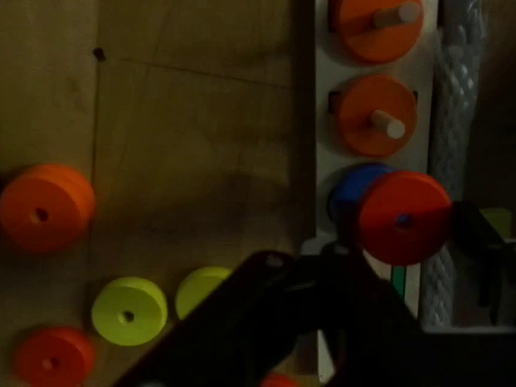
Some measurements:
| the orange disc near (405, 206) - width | 3.4 cm |
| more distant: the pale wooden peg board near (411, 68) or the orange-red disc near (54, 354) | the orange-red disc |
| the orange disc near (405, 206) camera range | 16.1 cm |
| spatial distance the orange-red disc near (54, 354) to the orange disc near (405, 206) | 19.7 cm |
